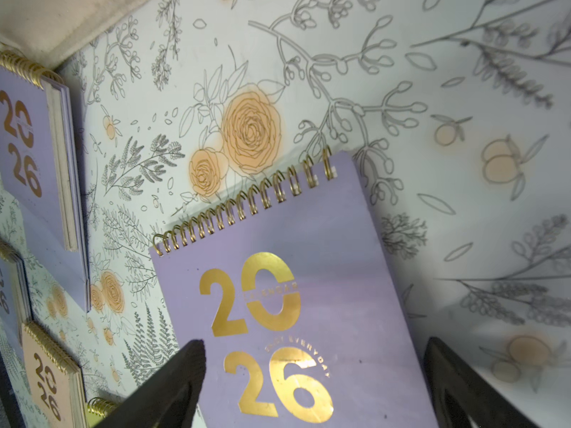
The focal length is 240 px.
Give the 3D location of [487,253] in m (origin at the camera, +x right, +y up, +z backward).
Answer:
(0.071, -0.013, -0.077)

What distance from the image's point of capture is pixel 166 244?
0.159 m

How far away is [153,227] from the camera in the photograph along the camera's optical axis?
0.622ft

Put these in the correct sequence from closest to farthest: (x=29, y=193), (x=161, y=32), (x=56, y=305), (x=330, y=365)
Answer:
(x=330, y=365), (x=161, y=32), (x=29, y=193), (x=56, y=305)

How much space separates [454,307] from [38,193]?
34.8cm

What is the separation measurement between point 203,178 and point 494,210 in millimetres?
143

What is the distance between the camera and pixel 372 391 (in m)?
0.098

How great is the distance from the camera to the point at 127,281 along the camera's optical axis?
8.88 inches

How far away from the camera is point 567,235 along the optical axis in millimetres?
65

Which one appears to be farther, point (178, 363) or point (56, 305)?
point (56, 305)

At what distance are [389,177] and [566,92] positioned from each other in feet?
0.177

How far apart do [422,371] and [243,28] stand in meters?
0.161

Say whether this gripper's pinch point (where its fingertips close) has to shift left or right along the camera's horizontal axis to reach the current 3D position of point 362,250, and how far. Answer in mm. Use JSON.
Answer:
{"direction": "right", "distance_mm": 20}

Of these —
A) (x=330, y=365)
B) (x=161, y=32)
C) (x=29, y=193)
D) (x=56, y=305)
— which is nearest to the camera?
(x=330, y=365)

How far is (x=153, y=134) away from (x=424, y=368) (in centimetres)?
19.5

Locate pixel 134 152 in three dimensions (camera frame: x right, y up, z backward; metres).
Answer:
(-0.108, 0.042, -0.187)

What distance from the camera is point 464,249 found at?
8.1 centimetres

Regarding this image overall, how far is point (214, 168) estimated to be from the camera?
0.144 meters

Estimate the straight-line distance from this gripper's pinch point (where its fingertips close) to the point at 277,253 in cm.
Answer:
4.2

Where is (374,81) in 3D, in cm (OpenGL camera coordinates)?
(3.5, 4.8, -8.9)

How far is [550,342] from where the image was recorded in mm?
71

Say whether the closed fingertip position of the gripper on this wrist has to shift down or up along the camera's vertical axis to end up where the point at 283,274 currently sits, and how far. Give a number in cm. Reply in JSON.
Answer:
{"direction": "up", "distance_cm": 2.5}

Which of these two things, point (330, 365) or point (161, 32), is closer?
point (330, 365)

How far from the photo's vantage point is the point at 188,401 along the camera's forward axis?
0.089 m

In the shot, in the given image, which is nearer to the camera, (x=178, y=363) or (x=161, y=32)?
(x=178, y=363)

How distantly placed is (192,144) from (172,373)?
0.113 meters

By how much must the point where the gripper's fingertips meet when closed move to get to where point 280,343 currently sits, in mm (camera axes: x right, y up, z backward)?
(-13, -9, -27)
